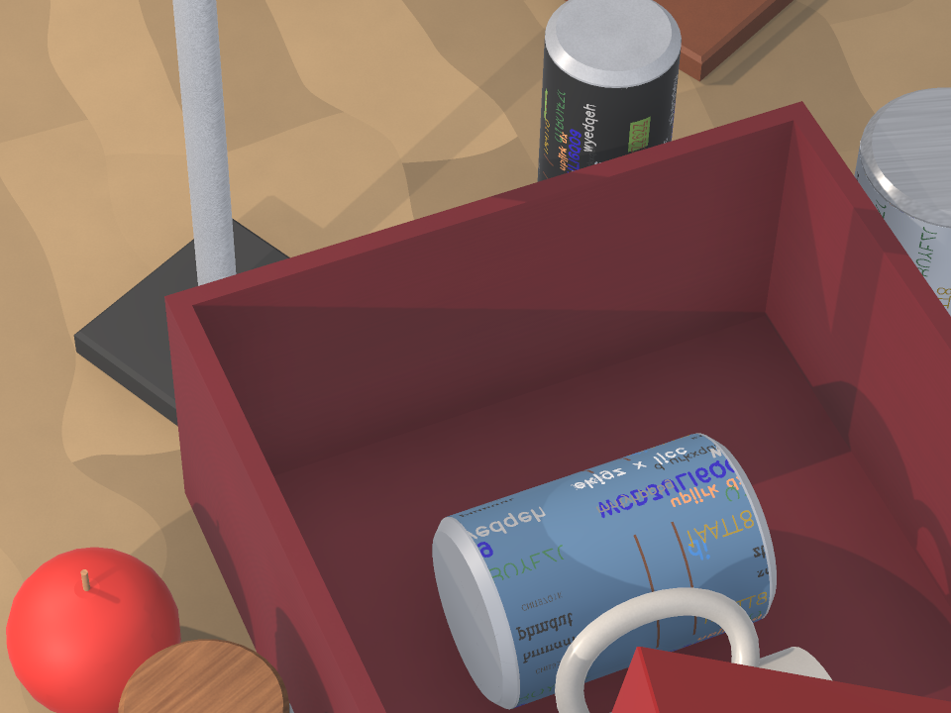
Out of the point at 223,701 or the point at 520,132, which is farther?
the point at 520,132

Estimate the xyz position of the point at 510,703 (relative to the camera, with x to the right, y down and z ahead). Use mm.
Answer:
(13, 126, 1041)

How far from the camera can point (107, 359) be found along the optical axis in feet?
3.806

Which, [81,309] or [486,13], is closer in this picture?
[81,309]

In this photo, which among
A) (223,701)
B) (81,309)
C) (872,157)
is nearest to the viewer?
(223,701)

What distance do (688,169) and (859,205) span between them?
6.8 cm

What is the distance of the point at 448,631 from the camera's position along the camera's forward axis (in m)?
1.092

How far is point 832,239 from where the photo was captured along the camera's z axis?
1.102 metres

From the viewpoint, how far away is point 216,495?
1.066 metres

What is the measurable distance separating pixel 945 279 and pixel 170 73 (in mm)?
372

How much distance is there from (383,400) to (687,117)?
0.227m

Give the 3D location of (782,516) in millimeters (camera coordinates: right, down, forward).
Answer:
(120, 63, 1128)

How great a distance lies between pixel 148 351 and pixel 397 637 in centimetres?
16.5

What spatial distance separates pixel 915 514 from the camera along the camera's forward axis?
110.7 centimetres

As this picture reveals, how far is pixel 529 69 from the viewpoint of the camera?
1286 millimetres

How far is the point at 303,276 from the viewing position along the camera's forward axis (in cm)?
105.3

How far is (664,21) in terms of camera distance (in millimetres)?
1115

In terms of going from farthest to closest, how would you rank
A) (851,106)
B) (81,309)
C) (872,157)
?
(851,106) > (81,309) > (872,157)

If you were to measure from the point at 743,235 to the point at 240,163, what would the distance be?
0.235m

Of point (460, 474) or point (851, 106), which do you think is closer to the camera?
point (460, 474)

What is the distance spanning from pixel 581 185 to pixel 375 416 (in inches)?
5.15

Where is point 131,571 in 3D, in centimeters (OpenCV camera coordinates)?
(-12.5, 7.8, 104.4)

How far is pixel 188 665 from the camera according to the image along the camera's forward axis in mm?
972
